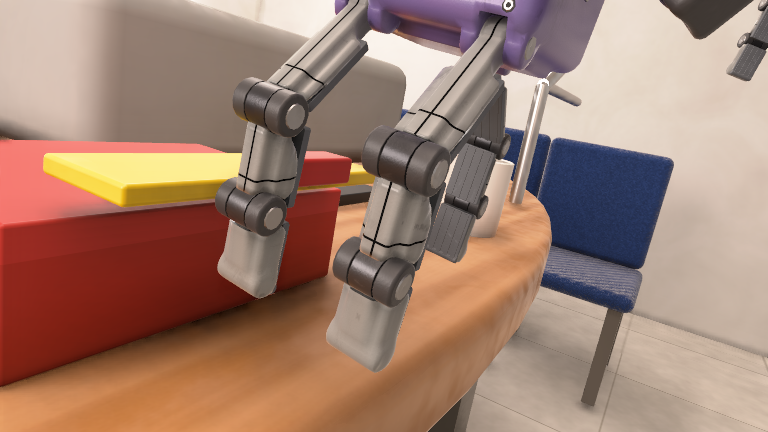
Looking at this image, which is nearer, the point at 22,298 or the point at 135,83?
the point at 22,298

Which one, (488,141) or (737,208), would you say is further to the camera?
(737,208)

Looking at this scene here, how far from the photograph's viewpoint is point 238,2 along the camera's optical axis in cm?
372.4

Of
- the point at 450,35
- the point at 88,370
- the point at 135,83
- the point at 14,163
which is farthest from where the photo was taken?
the point at 135,83

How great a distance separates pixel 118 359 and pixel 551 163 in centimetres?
203.0

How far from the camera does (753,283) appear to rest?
2490 millimetres

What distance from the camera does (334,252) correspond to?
17.65 inches

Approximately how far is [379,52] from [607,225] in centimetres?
205.2

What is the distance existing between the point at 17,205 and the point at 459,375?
0.877 feet

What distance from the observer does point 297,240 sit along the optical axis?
0.343 m

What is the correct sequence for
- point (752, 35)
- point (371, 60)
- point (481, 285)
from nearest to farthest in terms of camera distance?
point (481, 285), point (752, 35), point (371, 60)

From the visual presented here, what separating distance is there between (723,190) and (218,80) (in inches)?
104.96

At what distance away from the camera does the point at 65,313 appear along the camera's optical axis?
21.6 centimetres

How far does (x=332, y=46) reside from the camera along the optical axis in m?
0.174

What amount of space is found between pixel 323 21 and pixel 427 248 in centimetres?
364.9

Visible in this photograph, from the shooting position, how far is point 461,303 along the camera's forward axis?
15.01 inches

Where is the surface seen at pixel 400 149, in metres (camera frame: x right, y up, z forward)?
(0.005, 0.018, 0.137)

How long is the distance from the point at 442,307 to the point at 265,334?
13.9 centimetres

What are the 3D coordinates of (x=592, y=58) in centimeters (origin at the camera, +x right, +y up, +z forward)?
(114.6, 86.6, 275.1)

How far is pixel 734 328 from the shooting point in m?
2.550

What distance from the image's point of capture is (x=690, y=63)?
2.526 m

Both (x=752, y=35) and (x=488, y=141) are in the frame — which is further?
(x=752, y=35)

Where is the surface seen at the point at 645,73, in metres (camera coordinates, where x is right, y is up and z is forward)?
(1.374, 0.749, 2.630)
